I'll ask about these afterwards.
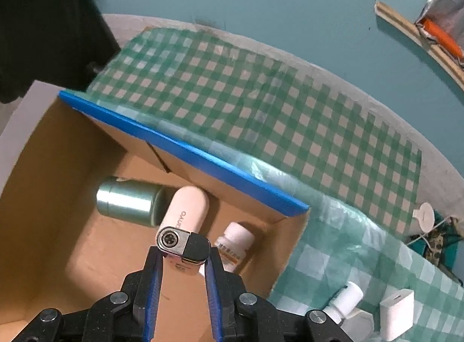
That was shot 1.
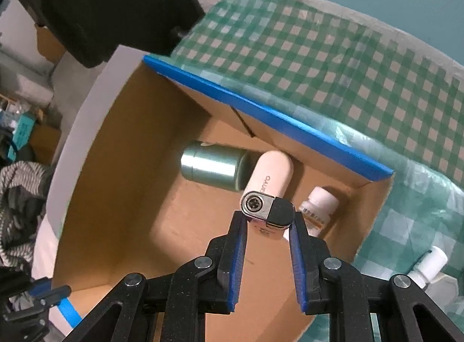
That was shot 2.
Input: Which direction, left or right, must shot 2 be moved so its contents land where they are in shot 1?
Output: left
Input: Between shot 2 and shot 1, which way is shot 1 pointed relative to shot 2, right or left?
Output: right
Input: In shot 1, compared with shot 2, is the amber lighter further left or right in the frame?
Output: left
